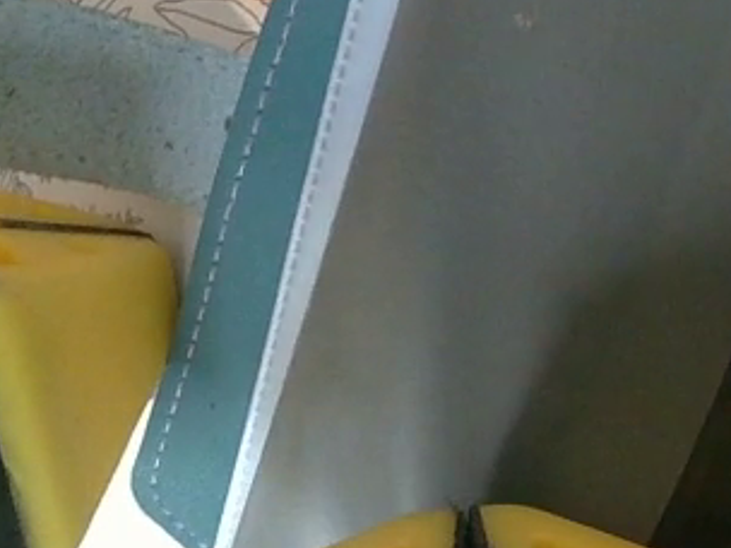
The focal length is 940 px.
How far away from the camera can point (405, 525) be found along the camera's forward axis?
0.087 m

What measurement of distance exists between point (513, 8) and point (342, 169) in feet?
0.090

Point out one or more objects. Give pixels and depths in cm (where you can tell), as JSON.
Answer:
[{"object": "card holder", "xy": [287, 171], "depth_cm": 11.1}, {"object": "clear sleeve", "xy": [477, 217]}]

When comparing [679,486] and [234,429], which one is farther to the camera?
[234,429]

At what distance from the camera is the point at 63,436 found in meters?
0.106

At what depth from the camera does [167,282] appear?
0.128 meters

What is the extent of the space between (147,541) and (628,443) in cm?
8.2

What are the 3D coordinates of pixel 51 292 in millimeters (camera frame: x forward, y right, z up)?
(102, -32, -2)

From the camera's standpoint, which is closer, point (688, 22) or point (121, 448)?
point (688, 22)

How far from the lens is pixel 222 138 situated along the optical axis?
0.121 meters

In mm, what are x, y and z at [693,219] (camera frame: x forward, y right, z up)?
(81, 29, 5)

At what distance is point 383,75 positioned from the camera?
101mm

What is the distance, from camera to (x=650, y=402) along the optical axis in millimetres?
86

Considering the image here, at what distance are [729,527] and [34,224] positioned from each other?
0.088m

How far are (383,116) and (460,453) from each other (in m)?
0.037

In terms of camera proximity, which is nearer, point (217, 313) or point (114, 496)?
point (217, 313)

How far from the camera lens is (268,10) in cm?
11.1

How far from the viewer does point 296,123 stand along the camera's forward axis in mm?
110
